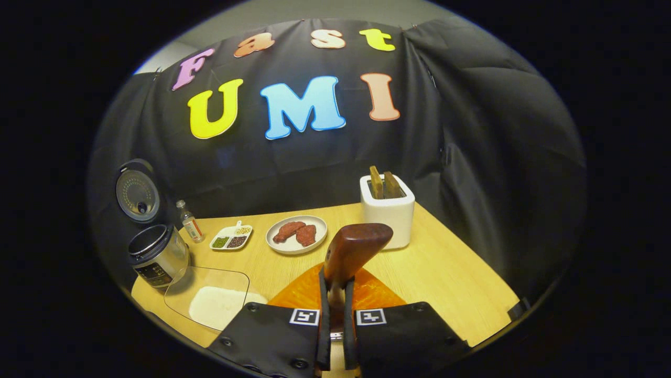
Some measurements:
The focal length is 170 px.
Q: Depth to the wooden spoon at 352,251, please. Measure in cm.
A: About 8.5 centimetres
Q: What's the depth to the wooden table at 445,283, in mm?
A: About 249 millimetres
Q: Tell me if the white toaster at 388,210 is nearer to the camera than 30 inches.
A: Yes
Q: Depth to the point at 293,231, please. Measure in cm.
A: About 53.1 centimetres
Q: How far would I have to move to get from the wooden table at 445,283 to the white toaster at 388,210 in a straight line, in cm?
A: About 23.6 centimetres
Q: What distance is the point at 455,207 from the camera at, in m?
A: About 0.687 metres
